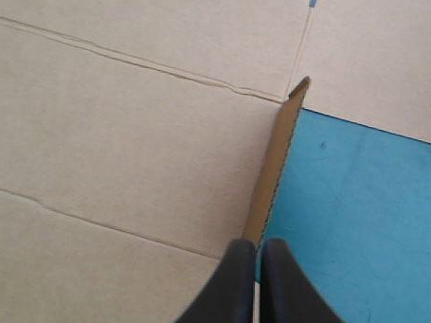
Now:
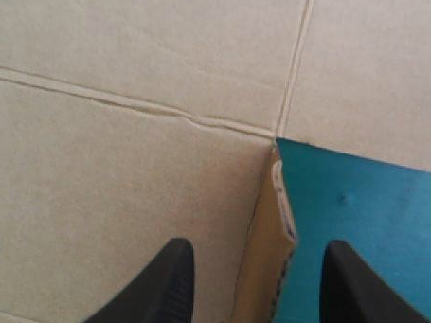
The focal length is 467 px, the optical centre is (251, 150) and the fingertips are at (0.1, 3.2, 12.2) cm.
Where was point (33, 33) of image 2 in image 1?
[139, 32]
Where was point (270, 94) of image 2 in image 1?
[281, 76]
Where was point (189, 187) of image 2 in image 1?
[226, 132]
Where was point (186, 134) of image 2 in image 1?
[227, 99]
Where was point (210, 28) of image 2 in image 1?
[248, 35]
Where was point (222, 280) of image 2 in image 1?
[242, 196]
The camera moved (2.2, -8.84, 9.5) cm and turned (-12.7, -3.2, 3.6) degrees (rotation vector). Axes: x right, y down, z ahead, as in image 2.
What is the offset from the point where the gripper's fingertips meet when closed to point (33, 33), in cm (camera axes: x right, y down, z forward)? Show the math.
Match in image 1: (139, 32)
Lens distortion: small
With the camera's turn undone = (139, 32) rotated by (12.7, 3.2, -3.6) degrees = (147, -77)
Disparity in x = 147 - 33 = 114 px
Pixels from centre = 147 - 251 = -104 px
Depth = (focal length * move right - pixels from centre * move ahead) / disparity = (467 * 2.2 - (-104) * 9.5) / 114 = (1027.4 - (-988)) / 114 = 2015.4 / 114 = 17.7 cm
Right of the camera = (x - centre x) * depth / focal length = (33 - 251) * 17.7 / 467 = -8.3 cm
Down from the camera = (y - centre y) * depth / focal length = (33 - 150) * 17.7 / 467 = -4.4 cm
Offset = (right, down, depth) - fingertips = (-8.3, -4.4, 17.7) - (0.1, 3.2, 12.2) = (-8.4, -7.6, 5.5) cm
Between the fingers? no
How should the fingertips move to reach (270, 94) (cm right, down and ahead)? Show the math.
Match in image 1: (281, 76)
Lens distortion: small
With the camera's turn undone = (281, 76) rotated by (12.7, 3.2, -3.6) degrees = (302, -39)
Disparity in y = -39 - 94 = -133 px
Pixels from centre = -39 - 150 = -189 px
Depth = (focal length * move down - pixels from centre * move ahead) / disparity = (467 * (-8.84) - (-189) * 9.5) / (-133) = (-4128.28 - (-1795.5)) / (-133) = -2332.78 / (-133) = 17.5 cm
Right of the camera = (x - centre x) * depth / focal length = (270 - 251) * 17.5 / 467 = 0.7 cm
Down from the camera = (y - centre y) * depth / focal length = (94 - 150) * 17.5 / 467 = -2.1 cm
Offset = (right, down, depth) - fingertips = (0.7, -2.1, 17.5) - (0.1, 3.2, 12.2) = (0.6, -5.3, 5.3) cm
Between the fingers? no
